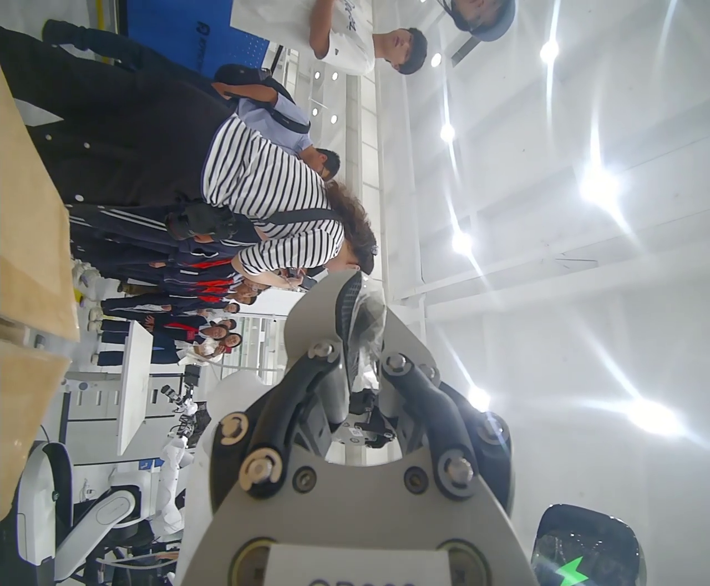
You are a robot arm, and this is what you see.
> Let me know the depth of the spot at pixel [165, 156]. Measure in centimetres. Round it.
About 59 centimetres from the camera.
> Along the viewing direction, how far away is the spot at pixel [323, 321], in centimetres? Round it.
Maybe 10 centimetres.
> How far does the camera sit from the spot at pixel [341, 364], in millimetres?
It's about 89 millimetres away.
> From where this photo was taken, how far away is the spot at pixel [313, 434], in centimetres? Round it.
About 8 centimetres.
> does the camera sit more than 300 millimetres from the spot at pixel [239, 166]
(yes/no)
yes
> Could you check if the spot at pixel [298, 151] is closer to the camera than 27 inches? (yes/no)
no
